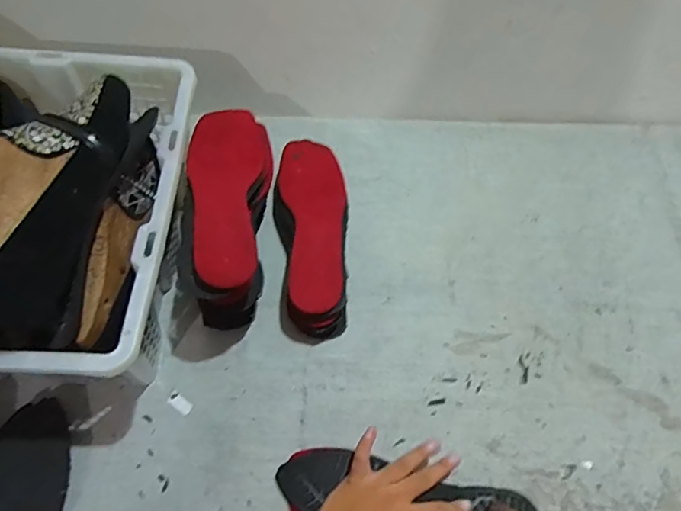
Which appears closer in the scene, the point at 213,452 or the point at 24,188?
the point at 24,188

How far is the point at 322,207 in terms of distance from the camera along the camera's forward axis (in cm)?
60.3

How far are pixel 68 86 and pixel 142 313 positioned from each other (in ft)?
1.06

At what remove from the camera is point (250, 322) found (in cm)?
59.6

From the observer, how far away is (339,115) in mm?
759

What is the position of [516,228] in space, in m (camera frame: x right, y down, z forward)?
(0.234, -0.036, 0.682)

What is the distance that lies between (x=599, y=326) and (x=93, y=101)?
1.981ft

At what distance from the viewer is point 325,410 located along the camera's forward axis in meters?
0.56

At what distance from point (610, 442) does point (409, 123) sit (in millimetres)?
489

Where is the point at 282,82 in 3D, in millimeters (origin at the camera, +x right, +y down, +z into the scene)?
(-74, -222, 660)

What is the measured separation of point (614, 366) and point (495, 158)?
314 millimetres

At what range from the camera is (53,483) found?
1.614 feet

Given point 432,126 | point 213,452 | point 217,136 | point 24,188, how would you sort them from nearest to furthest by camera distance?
point 24,188 → point 213,452 → point 217,136 → point 432,126

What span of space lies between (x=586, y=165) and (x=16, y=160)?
2.268 feet

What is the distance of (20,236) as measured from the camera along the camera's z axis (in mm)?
384

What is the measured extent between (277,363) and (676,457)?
17.47 inches

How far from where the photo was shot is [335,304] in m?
0.55

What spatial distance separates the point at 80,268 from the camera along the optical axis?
42.0cm

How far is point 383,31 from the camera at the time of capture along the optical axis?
0.64m

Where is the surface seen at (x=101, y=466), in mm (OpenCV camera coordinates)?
(-238, 210, 512)

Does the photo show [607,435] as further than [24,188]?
Yes

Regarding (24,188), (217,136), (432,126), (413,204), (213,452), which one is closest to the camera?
(24,188)

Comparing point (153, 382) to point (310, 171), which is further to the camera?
point (310, 171)
